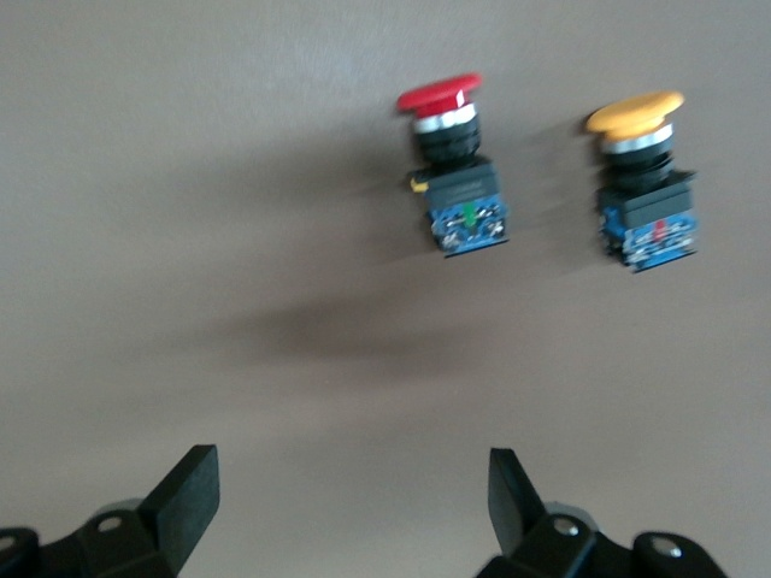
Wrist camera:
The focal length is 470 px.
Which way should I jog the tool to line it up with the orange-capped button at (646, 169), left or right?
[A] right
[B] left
A
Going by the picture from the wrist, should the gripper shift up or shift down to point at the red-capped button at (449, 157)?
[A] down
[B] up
B
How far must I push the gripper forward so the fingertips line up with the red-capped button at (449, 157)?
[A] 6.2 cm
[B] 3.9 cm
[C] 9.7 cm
A
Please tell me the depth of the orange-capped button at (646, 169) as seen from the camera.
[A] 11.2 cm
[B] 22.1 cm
B
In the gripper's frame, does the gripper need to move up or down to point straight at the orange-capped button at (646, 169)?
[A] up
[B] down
A
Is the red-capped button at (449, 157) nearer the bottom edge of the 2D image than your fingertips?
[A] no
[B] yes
A
